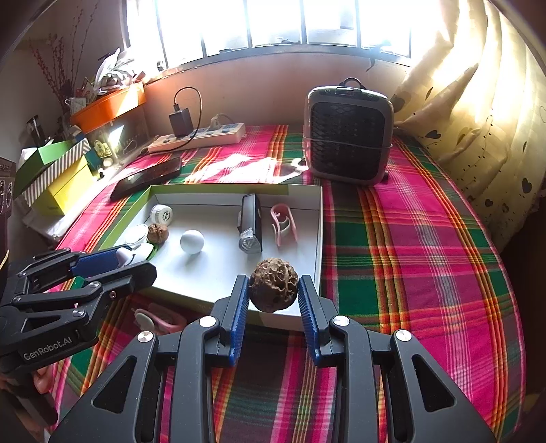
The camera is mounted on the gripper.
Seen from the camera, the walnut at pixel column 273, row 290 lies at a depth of 11cm.
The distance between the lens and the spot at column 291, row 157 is 35cm.
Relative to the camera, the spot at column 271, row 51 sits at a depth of 39cm.
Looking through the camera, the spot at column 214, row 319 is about 8cm away.
